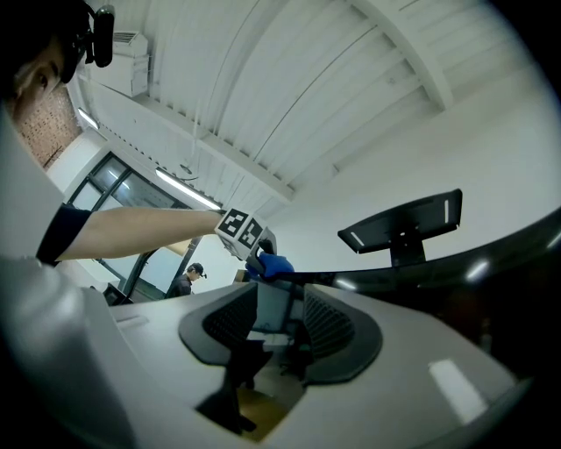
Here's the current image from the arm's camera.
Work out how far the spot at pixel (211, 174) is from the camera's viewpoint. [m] 1.898 m
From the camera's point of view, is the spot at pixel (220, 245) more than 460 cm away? nope
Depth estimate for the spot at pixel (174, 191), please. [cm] 232.8 cm
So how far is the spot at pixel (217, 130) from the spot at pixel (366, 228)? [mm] 1679 mm
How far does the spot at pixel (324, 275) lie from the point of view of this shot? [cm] 20.8 cm
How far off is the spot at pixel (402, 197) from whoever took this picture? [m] 0.548 m
